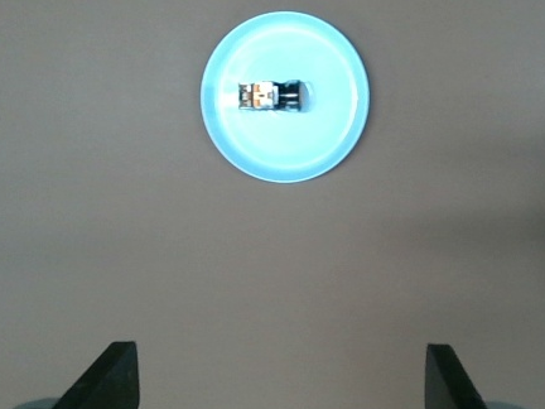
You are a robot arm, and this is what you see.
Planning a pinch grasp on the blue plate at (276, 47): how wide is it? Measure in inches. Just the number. 7
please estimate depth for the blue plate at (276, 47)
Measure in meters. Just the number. 0.54
